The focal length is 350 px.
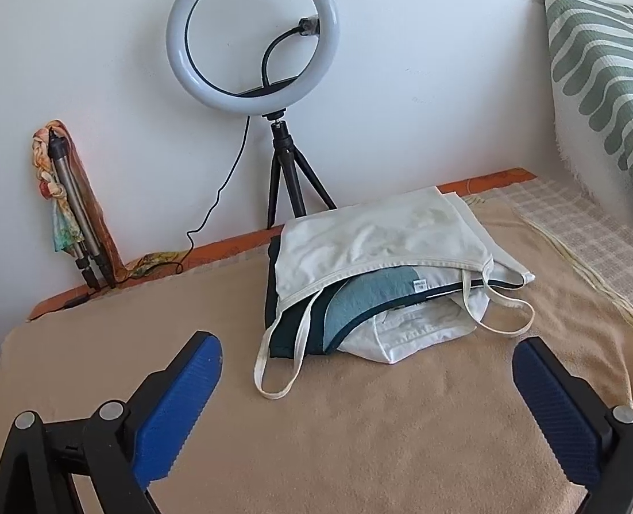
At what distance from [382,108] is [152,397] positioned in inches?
23.80

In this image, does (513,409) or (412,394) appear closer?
(513,409)

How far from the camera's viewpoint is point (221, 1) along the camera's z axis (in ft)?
1.438

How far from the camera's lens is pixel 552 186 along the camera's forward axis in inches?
22.09

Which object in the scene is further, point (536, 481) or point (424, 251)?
point (424, 251)

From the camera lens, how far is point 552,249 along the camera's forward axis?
410mm

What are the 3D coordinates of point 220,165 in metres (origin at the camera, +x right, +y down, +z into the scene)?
(-0.171, -0.158, 0.595)

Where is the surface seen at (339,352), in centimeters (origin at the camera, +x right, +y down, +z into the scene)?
(2.3, 10.3, 37.0)

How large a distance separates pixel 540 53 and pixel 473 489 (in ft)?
2.533

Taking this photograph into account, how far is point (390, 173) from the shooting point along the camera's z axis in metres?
0.652

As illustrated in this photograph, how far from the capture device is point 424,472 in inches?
9.43

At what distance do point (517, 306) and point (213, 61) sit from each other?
22.20 inches

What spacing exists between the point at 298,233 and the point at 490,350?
266 millimetres

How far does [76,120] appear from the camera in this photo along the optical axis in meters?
0.500

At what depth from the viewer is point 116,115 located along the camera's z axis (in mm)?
514

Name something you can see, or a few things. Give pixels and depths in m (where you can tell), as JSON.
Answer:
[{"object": "white camisole", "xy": [374, 236], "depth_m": 0.417}, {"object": "ring light", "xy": [252, 30]}]

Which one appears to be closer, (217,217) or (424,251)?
(424,251)

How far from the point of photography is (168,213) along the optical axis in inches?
24.63
